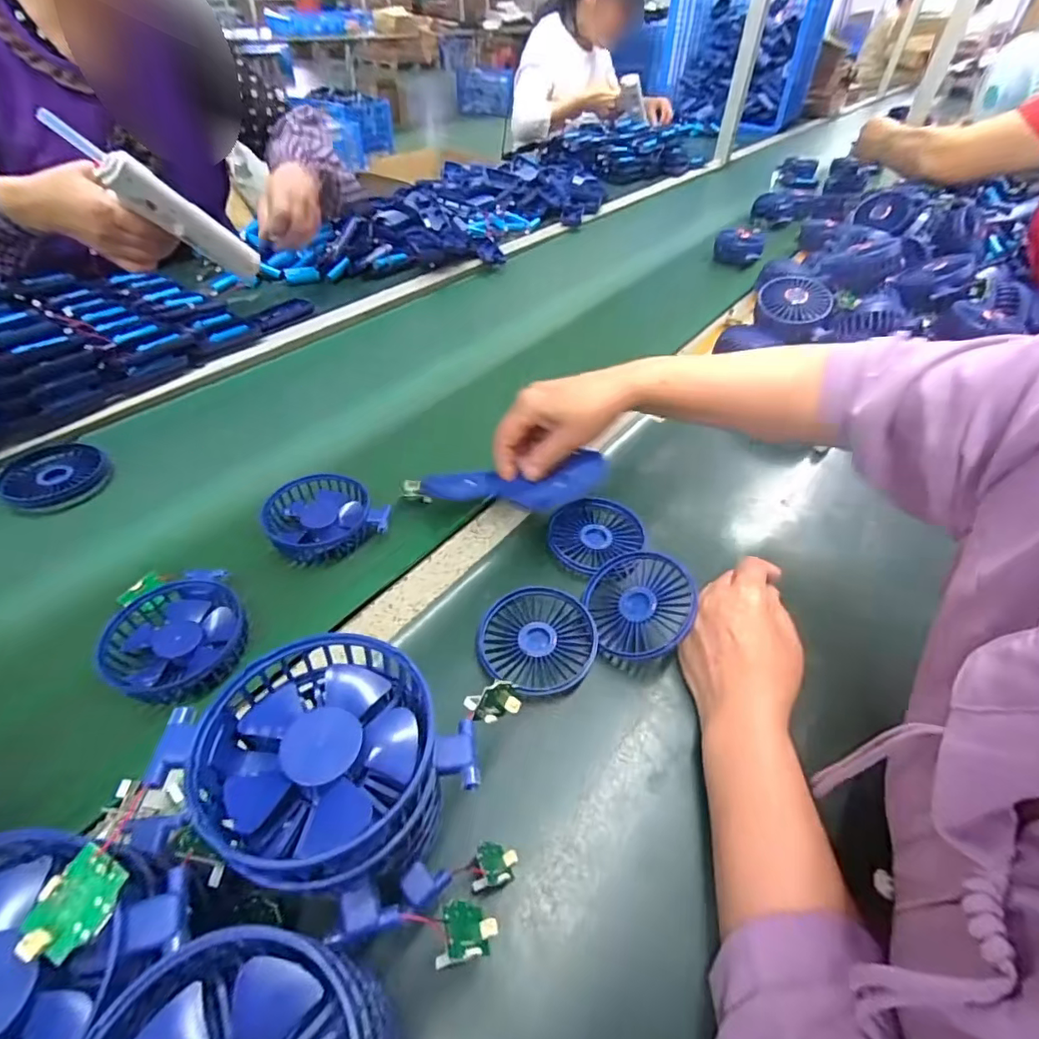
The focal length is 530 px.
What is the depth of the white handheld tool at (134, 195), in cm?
59.4
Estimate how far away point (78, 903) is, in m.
0.176
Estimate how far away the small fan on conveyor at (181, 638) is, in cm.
39.2
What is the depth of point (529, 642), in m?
0.400
